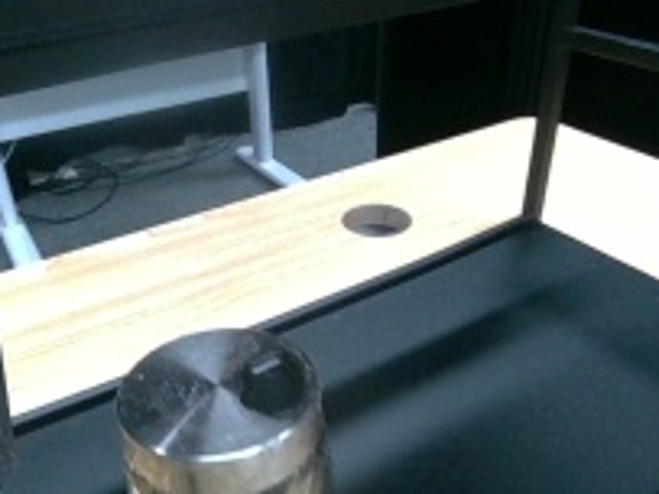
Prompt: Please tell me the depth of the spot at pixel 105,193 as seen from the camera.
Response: 223.3 centimeters

